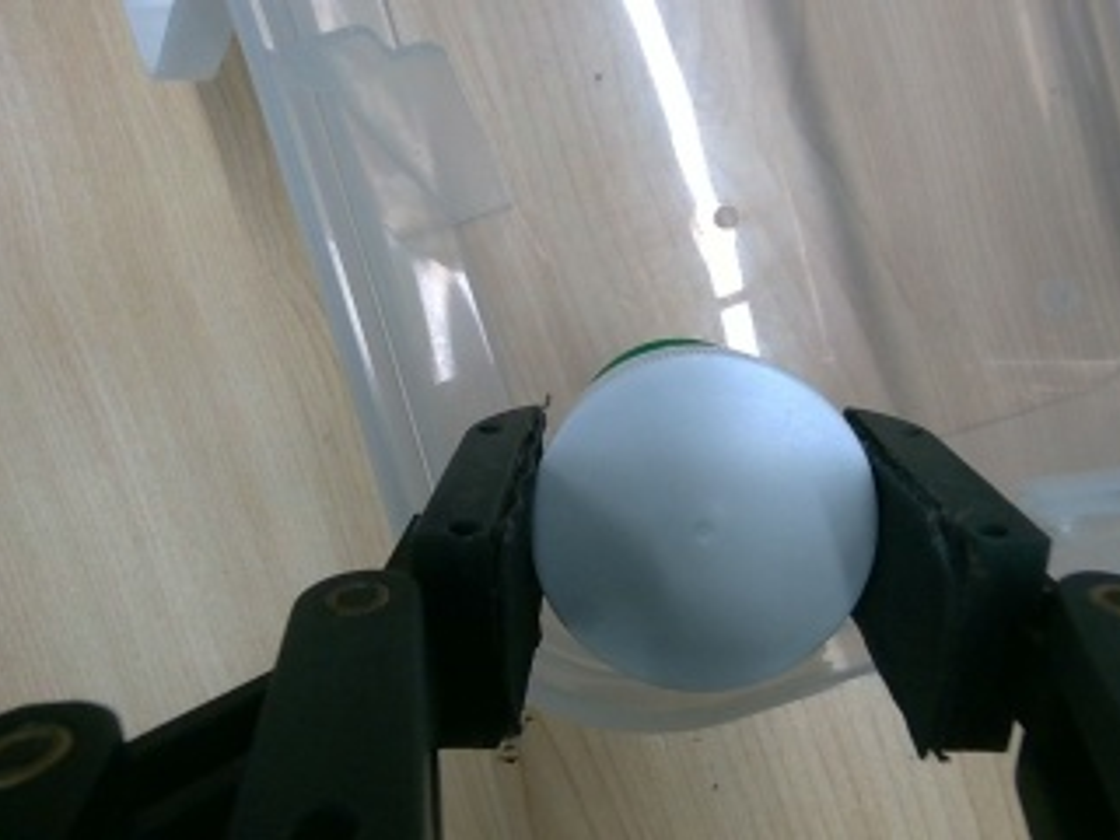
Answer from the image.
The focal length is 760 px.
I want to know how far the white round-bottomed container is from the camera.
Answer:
approx. 0.085 metres
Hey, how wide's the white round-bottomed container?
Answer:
approx. 0.039 metres
